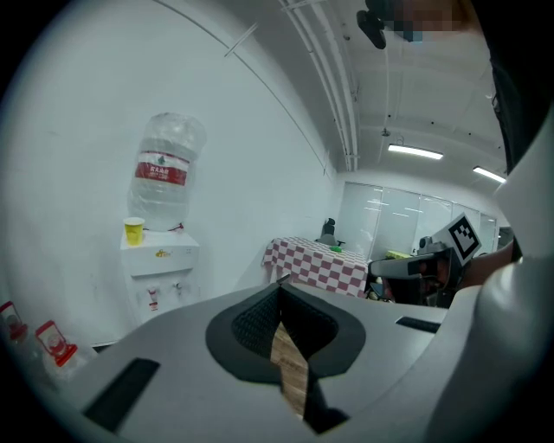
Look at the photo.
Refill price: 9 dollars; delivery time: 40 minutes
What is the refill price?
9 dollars
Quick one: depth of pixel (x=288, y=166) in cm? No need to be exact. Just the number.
142
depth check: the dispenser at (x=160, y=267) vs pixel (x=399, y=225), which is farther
pixel (x=399, y=225)
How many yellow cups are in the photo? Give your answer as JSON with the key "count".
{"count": 1}
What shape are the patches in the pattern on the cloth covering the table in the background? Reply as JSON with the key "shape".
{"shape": "square"}
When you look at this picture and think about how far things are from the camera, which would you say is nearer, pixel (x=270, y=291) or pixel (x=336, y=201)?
pixel (x=270, y=291)
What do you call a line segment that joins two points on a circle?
A line segment joining two points on a circle is called a chord.
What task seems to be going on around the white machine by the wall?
Getting water with a cup
